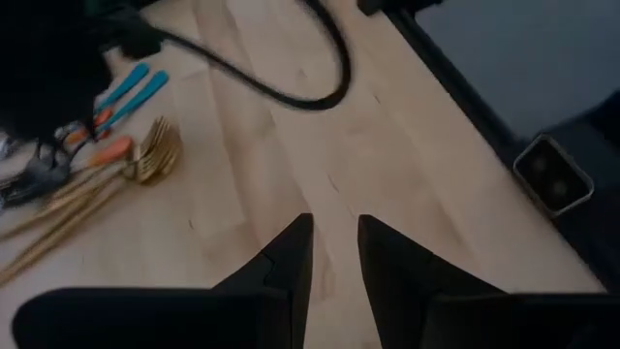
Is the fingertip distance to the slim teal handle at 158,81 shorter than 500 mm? Yes.
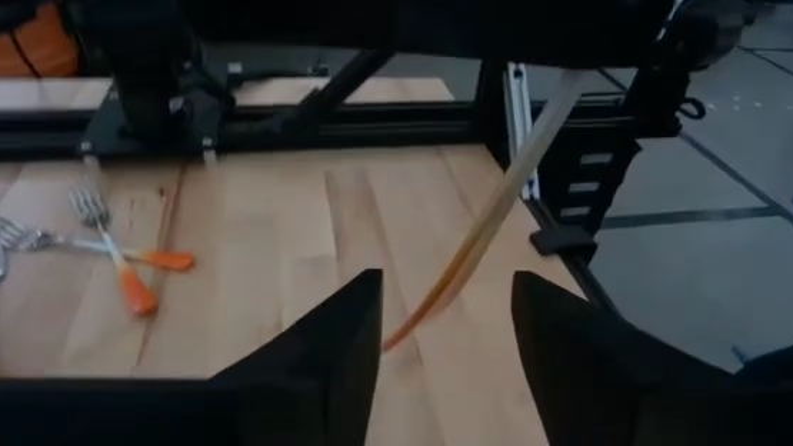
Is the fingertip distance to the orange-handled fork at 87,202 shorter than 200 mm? No.
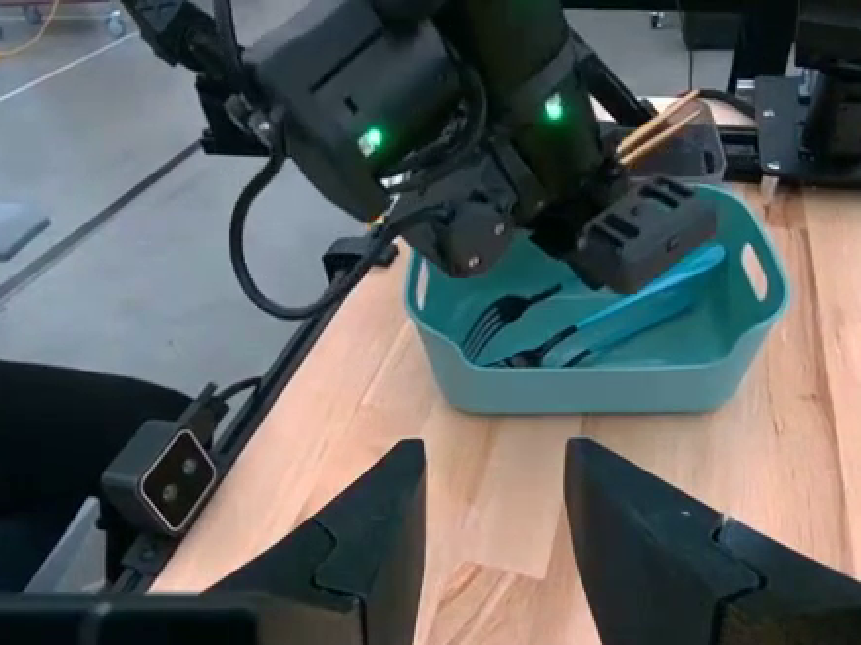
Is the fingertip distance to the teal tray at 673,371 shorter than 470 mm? Yes.
